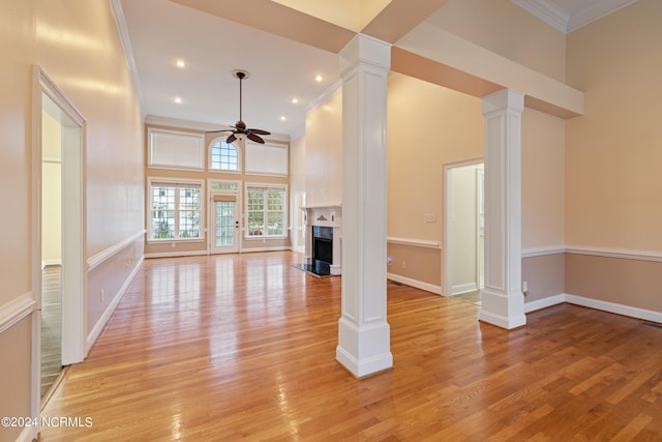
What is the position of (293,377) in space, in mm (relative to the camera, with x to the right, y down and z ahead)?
(-302, 1250, 2338)

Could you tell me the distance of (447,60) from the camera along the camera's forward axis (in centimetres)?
271

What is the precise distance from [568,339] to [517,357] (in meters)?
0.89

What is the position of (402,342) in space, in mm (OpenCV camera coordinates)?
(737, 1241, 2996)

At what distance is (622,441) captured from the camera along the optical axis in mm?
1695

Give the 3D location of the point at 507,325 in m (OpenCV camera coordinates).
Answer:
(2.00, 1.19, 3.32)

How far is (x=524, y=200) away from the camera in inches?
151

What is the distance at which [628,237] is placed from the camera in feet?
12.4

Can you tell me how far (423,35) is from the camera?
8.43ft

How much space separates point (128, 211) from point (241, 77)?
11.0 ft

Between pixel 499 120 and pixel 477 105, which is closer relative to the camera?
pixel 499 120

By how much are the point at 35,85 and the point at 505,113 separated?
405 cm

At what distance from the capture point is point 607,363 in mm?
2570

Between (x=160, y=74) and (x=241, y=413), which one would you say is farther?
(x=160, y=74)

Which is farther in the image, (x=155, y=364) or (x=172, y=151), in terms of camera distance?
(x=172, y=151)

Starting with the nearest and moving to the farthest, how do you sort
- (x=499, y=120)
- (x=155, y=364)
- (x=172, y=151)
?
(x=155, y=364)
(x=499, y=120)
(x=172, y=151)

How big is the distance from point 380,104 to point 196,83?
5.44 m

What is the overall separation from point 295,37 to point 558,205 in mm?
4225

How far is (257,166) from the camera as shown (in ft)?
33.1

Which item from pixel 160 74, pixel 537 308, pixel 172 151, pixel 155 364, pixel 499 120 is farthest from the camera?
pixel 172 151

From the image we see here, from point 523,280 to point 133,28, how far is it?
665cm

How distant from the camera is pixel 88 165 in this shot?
8.86 ft

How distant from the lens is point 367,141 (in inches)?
94.9
